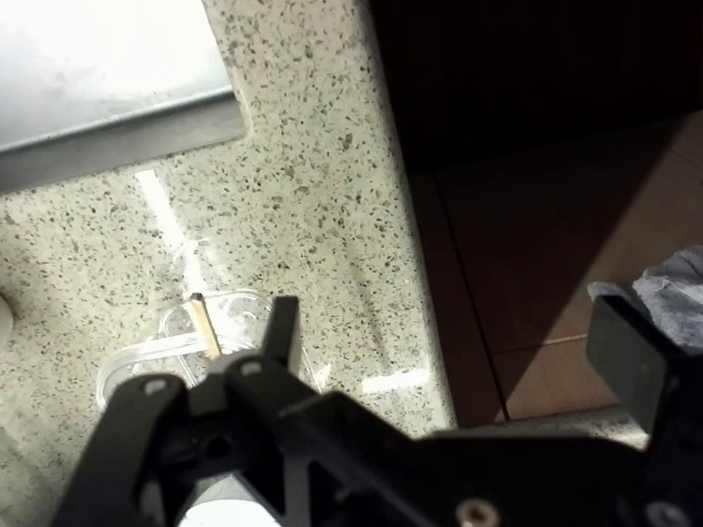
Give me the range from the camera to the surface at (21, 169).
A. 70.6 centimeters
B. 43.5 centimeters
B.
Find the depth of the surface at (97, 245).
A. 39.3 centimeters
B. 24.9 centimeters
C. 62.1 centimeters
A.
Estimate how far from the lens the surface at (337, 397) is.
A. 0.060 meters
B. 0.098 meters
B.
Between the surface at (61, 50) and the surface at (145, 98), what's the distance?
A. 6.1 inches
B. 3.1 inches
B.
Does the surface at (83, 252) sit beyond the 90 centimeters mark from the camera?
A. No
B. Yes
A.
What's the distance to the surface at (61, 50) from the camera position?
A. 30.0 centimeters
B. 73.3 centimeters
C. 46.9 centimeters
C.
